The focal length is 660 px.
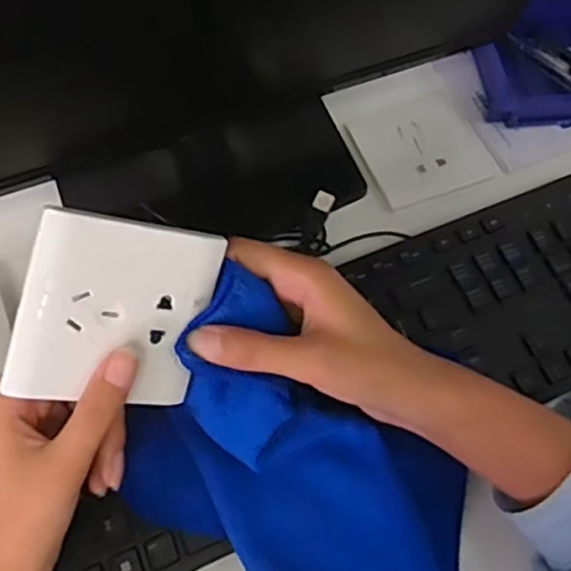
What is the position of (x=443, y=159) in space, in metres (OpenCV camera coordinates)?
(0.118, -0.096, 0.489)

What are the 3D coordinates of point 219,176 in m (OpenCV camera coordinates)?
(-0.048, -0.081, 0.479)

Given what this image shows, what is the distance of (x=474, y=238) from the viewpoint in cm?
44.2

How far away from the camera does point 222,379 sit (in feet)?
1.098

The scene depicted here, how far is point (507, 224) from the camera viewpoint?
446 mm

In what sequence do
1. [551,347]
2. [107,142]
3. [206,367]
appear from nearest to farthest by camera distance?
1. [206,367]
2. [551,347]
3. [107,142]

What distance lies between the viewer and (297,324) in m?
0.334

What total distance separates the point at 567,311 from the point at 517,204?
0.078 meters

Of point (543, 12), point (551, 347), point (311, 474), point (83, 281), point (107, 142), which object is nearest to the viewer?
point (83, 281)

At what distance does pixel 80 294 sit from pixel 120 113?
223mm

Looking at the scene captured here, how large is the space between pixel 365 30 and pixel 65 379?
38.6 cm

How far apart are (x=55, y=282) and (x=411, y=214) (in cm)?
26.2

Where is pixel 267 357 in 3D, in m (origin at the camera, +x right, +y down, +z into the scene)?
(-0.008, 0.032, 0.320)

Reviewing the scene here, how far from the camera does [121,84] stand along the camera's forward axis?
0.468 meters

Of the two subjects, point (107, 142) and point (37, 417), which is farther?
point (107, 142)

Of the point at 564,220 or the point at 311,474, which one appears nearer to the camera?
the point at 311,474

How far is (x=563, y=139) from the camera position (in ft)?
1.607

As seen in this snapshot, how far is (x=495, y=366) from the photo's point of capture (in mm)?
414

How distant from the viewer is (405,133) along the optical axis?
0.499m

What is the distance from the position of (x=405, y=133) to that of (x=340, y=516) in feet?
0.912

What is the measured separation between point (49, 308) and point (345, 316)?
13.6cm

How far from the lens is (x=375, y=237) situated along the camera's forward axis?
1.501ft

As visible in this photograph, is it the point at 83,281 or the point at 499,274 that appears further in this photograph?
the point at 499,274
